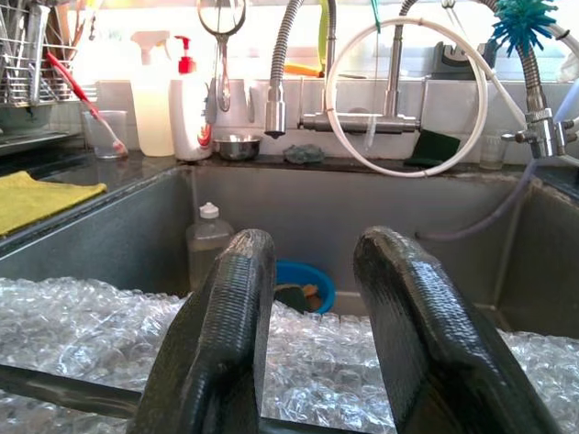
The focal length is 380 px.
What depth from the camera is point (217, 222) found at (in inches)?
23.99

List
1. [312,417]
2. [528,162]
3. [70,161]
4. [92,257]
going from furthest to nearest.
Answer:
[70,161]
[528,162]
[92,257]
[312,417]

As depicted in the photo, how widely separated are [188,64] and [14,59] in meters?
0.236

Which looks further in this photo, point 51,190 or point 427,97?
point 427,97

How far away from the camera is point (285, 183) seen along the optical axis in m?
0.607

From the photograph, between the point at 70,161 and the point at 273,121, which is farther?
the point at 70,161

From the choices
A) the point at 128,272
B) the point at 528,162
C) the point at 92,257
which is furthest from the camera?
the point at 528,162

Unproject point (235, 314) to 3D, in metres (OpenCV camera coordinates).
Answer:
(-0.009, 0.017, 0.063)

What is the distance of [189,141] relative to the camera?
0.603m

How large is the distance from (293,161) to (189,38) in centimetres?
25.8

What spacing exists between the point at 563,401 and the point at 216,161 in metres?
0.569

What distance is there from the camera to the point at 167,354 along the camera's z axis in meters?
0.060

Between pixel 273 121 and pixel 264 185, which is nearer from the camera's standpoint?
pixel 273 121

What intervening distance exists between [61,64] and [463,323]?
0.674 m

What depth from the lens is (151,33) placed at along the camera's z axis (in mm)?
604

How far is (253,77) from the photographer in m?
0.625

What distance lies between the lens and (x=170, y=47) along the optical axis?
1.963 feet

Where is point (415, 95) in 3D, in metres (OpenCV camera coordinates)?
(0.193, -0.186, 0.561)

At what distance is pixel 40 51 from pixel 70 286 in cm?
48.8

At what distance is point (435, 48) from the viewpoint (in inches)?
23.93

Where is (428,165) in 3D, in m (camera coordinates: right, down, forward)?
(0.216, -0.080, 0.567)

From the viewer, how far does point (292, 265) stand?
0.644 metres

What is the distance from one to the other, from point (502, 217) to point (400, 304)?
57.2cm
